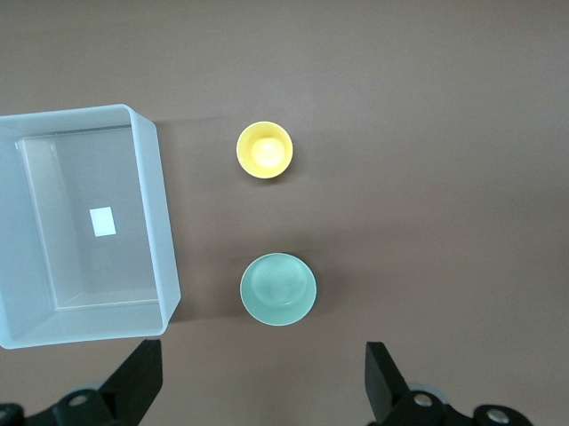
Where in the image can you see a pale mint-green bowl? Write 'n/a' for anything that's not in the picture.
[278, 289]
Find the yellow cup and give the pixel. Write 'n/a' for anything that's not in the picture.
[264, 150]
